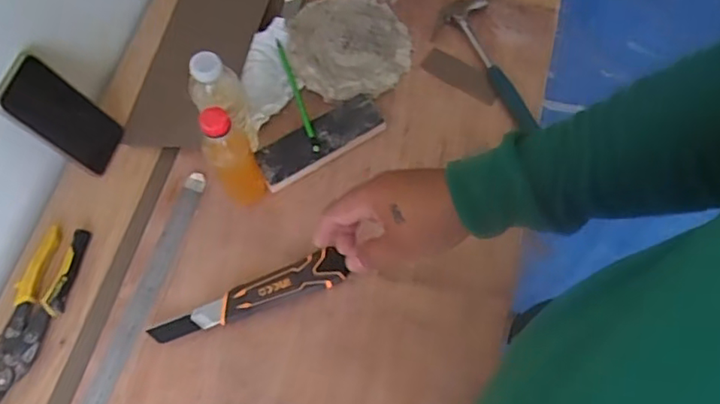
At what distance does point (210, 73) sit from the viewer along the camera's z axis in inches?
25.62

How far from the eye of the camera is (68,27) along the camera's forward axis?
1430mm

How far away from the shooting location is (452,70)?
872 mm

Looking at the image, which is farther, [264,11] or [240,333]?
[264,11]

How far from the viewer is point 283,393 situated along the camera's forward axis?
69.2 centimetres

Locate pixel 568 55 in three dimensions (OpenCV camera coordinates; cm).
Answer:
(54.8, -38.4, 158.9)

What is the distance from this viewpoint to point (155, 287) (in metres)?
0.74

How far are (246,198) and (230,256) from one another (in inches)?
3.05

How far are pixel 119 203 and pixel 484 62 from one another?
21.53 inches

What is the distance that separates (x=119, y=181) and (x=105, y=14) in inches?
30.45

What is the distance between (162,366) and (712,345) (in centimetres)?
62.3

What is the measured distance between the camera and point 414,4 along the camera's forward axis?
93.9cm

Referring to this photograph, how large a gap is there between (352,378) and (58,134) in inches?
21.50

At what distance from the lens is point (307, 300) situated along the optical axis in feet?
2.37

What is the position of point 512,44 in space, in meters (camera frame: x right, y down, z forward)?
(0.230, -0.237, 0.911)

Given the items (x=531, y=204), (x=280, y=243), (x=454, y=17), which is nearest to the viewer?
(x=531, y=204)

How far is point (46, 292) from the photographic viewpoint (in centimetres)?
73.1

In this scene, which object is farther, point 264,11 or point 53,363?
point 264,11

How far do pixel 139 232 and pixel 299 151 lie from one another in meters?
0.23

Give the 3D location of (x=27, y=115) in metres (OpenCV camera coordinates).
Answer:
(-0.467, -0.122, 0.850)

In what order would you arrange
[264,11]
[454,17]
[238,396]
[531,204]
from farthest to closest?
[264,11] > [454,17] > [238,396] > [531,204]

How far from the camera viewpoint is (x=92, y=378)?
0.71 m

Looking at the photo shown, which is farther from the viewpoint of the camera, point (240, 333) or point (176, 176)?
point (176, 176)
